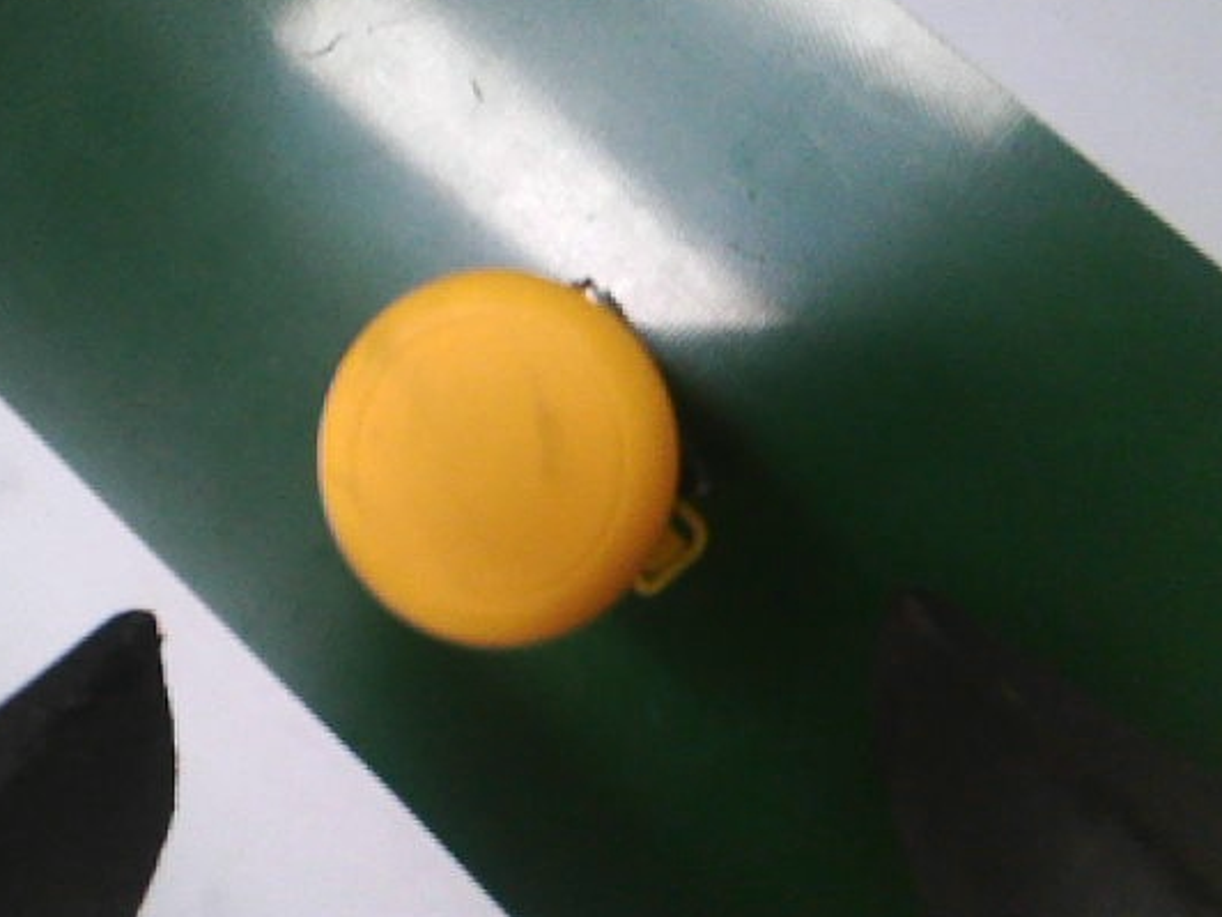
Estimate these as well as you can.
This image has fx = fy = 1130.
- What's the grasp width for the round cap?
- 4.3 cm
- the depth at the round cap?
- 12.7 cm
